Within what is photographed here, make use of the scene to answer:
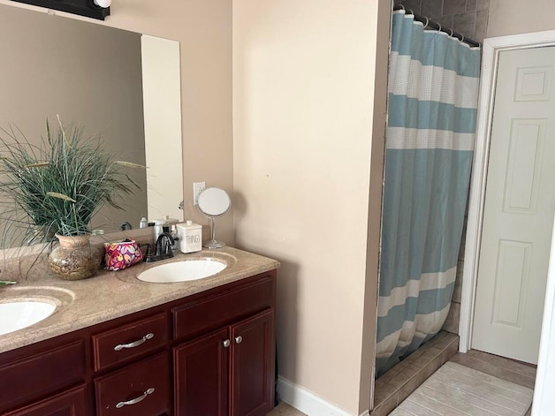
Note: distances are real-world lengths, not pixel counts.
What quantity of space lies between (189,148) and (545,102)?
2133 mm

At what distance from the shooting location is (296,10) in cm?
204

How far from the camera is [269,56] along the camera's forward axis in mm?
2189

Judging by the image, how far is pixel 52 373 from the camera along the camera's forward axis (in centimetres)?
127

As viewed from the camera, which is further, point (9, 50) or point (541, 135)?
point (541, 135)

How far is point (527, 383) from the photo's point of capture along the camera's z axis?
2.51 meters

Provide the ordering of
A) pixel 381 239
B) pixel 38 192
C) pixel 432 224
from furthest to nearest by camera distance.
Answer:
pixel 432 224
pixel 381 239
pixel 38 192

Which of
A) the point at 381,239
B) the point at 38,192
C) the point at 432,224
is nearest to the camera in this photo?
the point at 38,192

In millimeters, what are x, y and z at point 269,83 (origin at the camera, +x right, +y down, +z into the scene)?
(-44, -659, 2207)

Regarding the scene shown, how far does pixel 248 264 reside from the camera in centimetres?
195

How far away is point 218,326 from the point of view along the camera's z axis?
178cm

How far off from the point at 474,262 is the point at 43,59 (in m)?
2.71

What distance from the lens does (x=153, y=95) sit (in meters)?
2.03

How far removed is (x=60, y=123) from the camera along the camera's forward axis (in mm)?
1732

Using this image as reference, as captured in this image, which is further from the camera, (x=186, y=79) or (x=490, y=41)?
(x=490, y=41)

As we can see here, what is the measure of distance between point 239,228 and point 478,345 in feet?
6.16

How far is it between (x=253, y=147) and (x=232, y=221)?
465mm

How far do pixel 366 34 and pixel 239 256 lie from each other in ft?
3.86

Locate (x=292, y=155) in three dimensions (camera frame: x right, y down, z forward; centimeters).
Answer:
(7, -27, 215)

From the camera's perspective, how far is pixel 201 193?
2.18 m

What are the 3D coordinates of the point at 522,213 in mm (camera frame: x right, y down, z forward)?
(1562, 34, 2667)

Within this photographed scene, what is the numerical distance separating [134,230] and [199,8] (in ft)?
3.90
